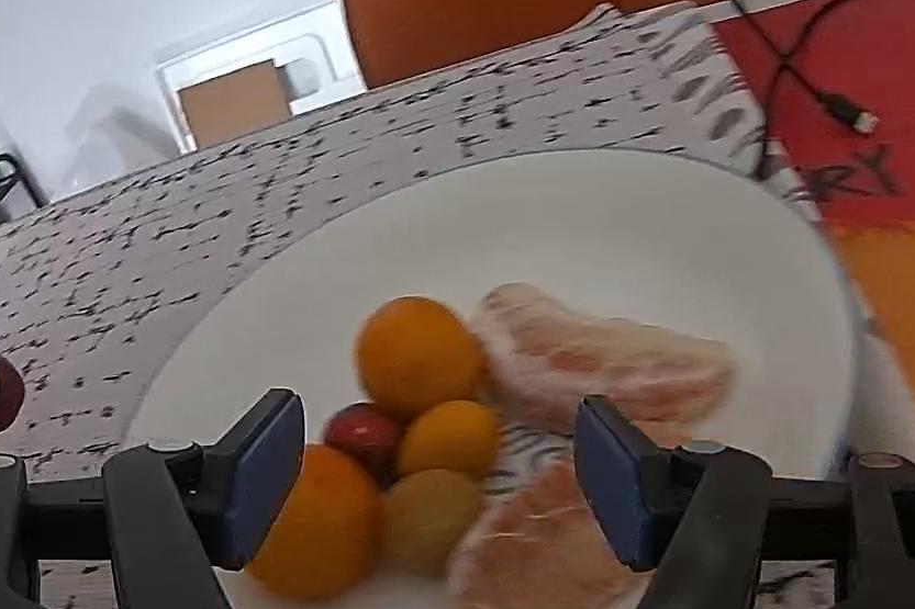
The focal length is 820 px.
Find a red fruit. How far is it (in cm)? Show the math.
Pixel: (357, 429)
Opposite edges: (334, 415), (395, 455)
Apparent span = sqrt((395 - 334)^2 + (455 - 415)^2) = 73 px
True span ≈ 1.9 cm
Distance = focal length * true span / apparent span = 820 * 1.9 / 73 = 21.3 cm
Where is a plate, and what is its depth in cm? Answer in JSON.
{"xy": [773, 257], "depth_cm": 19.7}
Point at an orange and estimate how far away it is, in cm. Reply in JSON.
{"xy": [315, 523], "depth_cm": 17.8}
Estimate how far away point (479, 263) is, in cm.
27.2
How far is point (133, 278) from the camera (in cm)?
37.9
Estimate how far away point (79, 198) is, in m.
0.520
